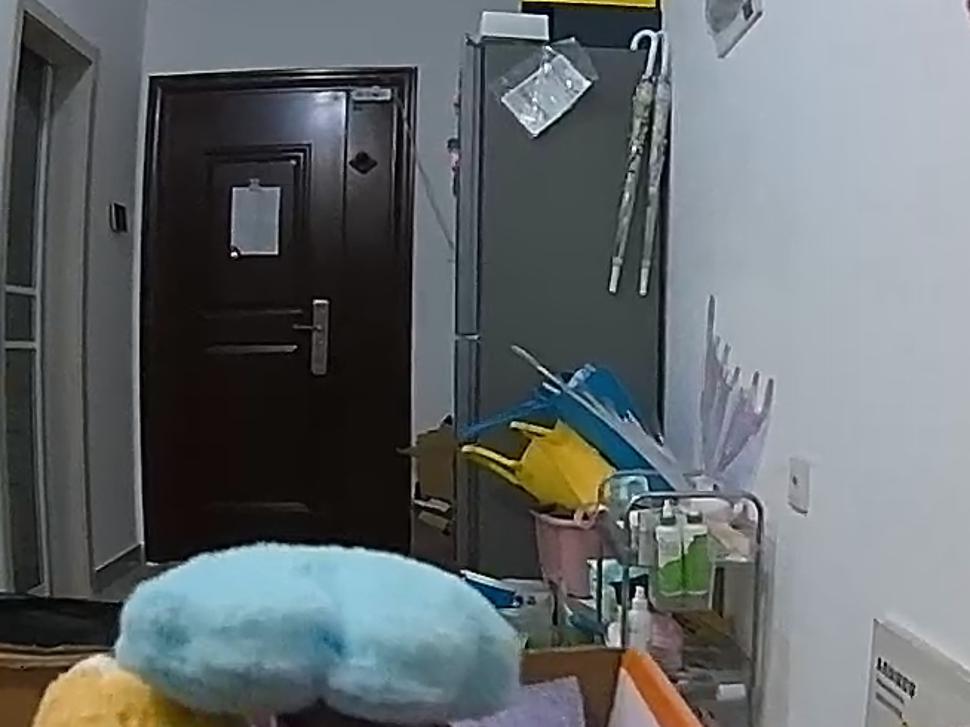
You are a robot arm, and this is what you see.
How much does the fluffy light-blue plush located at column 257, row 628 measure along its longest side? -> 91 mm
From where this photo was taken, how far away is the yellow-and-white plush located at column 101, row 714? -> 240 mm
